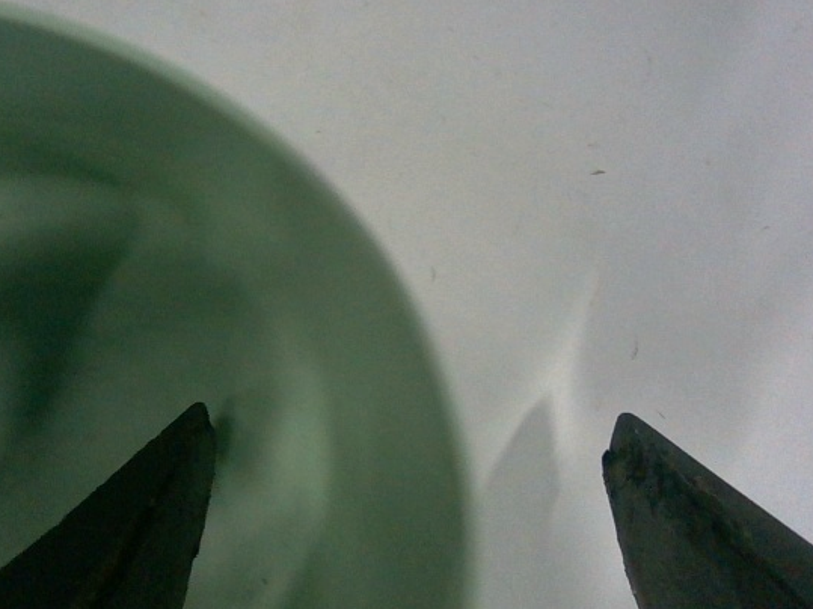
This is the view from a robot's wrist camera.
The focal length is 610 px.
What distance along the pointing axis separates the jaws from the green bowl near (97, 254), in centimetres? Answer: The green bowl near (97, 254) is 1.5 centimetres ahead.
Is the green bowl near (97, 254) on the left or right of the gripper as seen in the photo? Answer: Confirmed: left.
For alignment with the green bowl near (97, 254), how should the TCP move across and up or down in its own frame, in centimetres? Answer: The gripper should go 5.4 centimetres left and 2.5 centimetres up.
